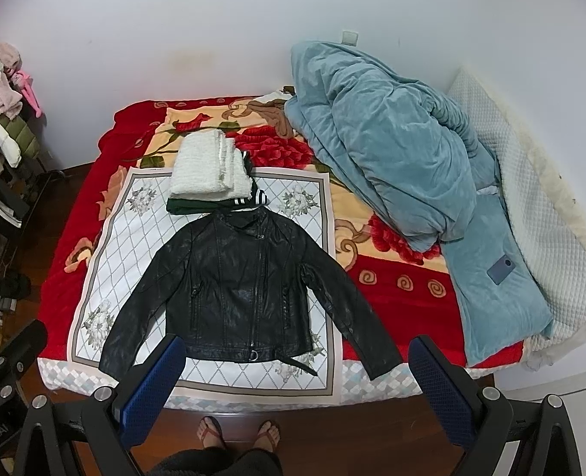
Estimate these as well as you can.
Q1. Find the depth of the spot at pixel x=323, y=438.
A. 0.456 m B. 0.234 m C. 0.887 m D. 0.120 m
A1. C

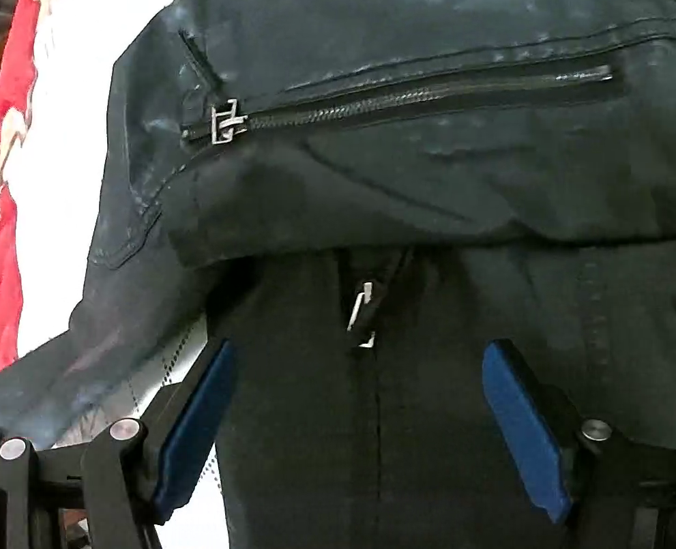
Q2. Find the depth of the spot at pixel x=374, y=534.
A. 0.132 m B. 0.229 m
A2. A

